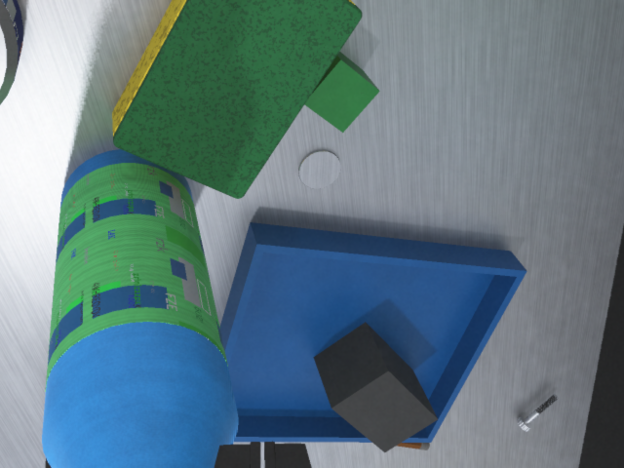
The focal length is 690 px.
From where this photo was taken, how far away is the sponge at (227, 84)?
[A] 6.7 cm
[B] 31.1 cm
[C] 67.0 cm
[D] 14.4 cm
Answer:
[B] 31.1 cm
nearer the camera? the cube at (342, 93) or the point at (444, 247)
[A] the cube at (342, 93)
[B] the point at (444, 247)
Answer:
[A] the cube at (342, 93)
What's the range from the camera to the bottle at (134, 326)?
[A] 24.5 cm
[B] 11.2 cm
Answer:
[A] 24.5 cm
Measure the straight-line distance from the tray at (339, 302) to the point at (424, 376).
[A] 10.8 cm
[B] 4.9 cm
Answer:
[A] 10.8 cm
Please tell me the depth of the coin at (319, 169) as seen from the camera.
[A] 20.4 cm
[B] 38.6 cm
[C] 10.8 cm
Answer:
[B] 38.6 cm
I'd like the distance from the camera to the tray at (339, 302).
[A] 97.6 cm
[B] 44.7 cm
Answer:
[B] 44.7 cm
